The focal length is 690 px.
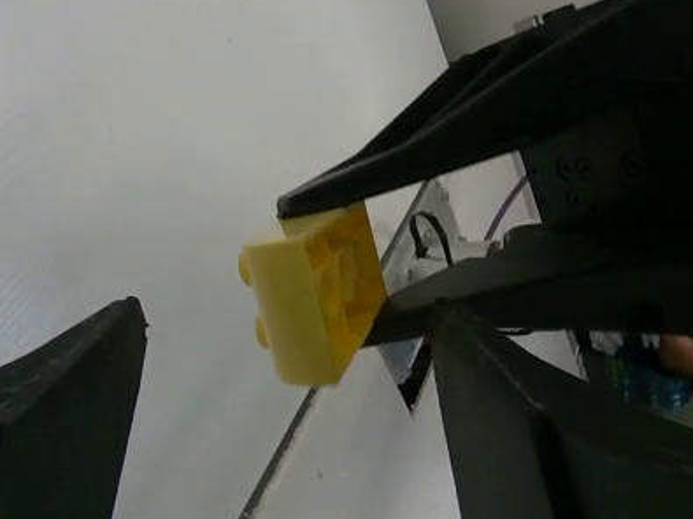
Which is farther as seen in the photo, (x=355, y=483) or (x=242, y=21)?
(x=355, y=483)

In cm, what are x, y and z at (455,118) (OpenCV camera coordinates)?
(2.5, -3.3, 16.0)

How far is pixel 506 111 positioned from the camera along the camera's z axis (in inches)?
6.11

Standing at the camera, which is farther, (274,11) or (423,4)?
(423,4)

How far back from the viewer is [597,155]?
0.18 meters

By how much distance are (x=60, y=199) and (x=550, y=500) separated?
12.39 inches

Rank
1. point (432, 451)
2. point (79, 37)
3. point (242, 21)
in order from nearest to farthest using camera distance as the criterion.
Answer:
1. point (79, 37)
2. point (242, 21)
3. point (432, 451)

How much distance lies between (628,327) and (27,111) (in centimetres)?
28.7

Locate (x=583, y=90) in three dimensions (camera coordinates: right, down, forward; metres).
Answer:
(0.050, -0.036, 0.147)

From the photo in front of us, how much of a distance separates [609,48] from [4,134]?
27.6cm

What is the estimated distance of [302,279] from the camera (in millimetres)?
143

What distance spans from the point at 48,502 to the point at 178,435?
0.32 m

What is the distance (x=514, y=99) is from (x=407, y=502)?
1.783ft

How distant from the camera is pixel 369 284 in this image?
184 mm

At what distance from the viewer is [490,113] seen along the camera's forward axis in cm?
15.7

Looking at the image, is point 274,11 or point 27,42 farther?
point 274,11

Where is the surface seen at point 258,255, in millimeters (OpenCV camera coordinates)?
(-18, -1, 142)

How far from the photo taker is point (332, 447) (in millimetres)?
534

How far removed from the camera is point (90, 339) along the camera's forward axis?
11.5 cm

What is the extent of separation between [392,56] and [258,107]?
8.60 inches

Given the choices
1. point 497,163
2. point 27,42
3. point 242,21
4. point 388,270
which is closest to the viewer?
point 27,42

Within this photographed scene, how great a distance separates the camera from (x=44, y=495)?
0.311 feet

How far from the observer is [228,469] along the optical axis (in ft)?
1.44
